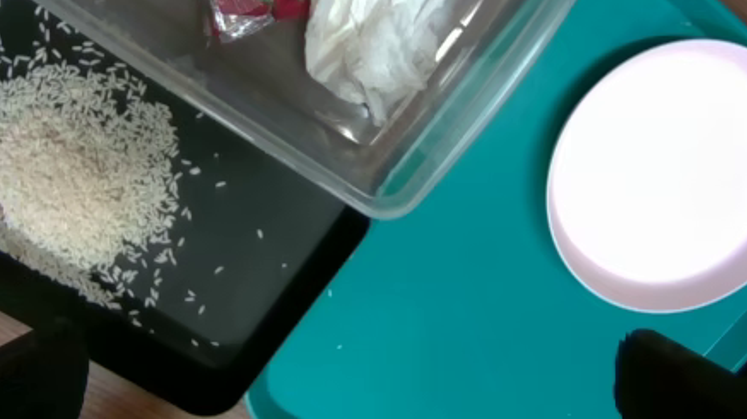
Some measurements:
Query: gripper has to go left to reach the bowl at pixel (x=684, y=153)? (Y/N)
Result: N.
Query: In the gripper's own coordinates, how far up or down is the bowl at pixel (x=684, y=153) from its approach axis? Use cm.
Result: 9.5 cm down.
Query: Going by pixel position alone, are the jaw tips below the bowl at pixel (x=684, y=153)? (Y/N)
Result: Y.
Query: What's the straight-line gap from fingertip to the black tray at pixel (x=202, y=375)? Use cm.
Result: 33.6 cm.
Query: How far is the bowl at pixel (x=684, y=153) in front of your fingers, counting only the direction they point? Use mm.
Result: 273 mm.
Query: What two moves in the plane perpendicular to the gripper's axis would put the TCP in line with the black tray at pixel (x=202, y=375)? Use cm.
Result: 10.7 cm to the left, 23.9 cm down.
